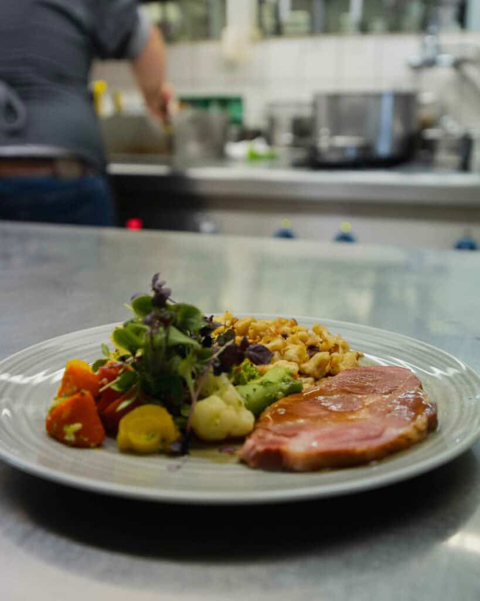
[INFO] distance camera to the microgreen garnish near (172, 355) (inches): 24.0
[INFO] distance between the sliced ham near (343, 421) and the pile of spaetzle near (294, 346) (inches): 5.3
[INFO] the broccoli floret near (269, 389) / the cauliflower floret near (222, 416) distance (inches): 2.3
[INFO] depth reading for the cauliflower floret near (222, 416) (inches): 23.4
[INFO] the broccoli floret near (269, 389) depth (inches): 25.3
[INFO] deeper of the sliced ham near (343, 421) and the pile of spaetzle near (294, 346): pile of spaetzle
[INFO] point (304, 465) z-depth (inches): 22.0
